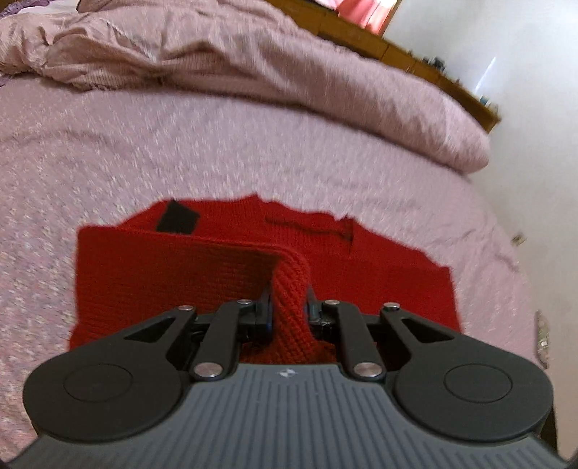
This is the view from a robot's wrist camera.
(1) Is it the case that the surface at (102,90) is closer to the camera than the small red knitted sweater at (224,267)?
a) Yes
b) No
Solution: b) No
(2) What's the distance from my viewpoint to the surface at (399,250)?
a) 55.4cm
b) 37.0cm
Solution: b) 37.0cm
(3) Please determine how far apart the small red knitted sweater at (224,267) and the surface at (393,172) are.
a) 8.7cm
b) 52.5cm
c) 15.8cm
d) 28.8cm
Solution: b) 52.5cm
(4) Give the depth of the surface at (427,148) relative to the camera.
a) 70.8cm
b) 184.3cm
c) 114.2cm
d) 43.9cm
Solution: a) 70.8cm
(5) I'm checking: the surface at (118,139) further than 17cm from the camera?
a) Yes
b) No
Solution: a) Yes
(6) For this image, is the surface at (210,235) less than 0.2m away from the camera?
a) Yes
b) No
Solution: b) No
